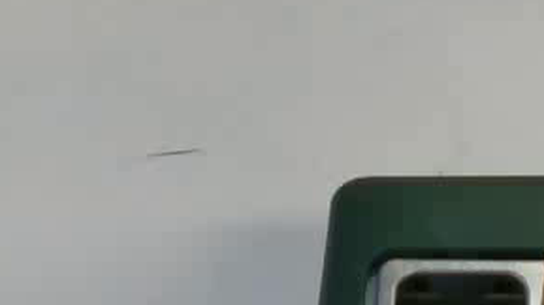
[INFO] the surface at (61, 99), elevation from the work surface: 0.0 inches
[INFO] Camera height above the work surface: 16.6 inches
